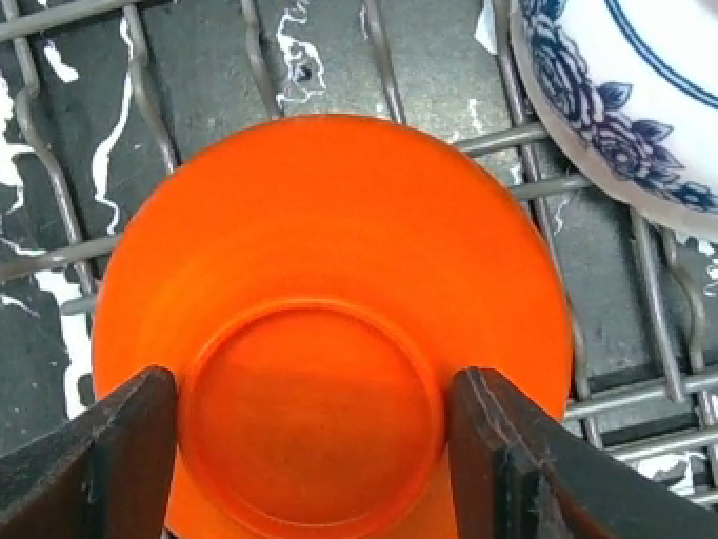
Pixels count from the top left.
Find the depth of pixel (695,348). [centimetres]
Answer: 20.7 cm.
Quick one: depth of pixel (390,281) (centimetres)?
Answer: 15.0 cm.
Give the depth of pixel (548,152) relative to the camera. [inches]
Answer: 8.1 in.
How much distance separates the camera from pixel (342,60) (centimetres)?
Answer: 20.7 cm.
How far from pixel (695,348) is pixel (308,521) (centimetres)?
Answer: 11.3 cm.
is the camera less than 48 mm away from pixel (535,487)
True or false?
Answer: False.
